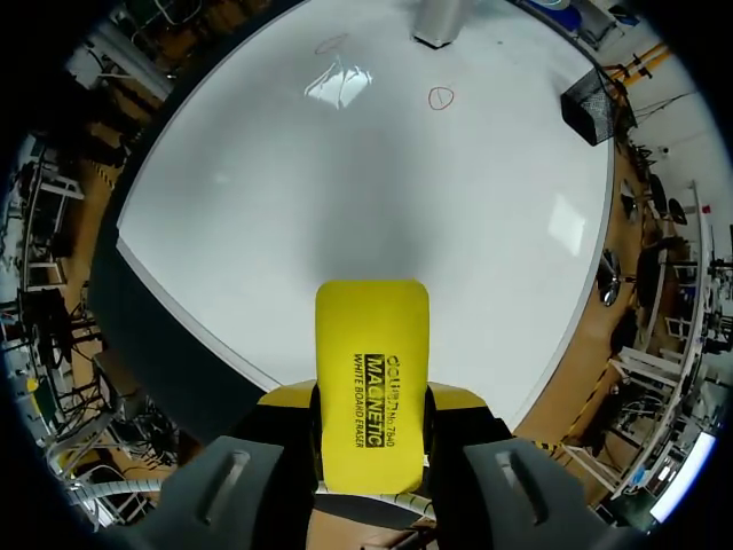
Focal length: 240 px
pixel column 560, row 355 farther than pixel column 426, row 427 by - 117 millimetres
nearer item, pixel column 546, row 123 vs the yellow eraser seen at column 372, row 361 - the yellow eraser seen at column 372, row 361
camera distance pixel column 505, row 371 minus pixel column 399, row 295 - 101 millimetres
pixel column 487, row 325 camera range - 204 millimetres
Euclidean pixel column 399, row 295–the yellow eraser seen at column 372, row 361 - 31 millimetres
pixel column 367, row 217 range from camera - 199 millimetres
